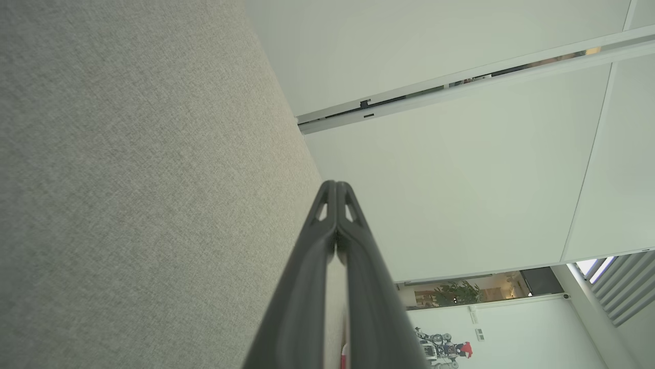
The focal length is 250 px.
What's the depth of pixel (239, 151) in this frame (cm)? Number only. 26.0
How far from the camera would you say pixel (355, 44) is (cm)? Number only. 71.6
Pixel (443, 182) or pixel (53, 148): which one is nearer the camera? pixel (53, 148)
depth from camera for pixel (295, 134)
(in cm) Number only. 42.6
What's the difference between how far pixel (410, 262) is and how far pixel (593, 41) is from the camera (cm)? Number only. 63.2
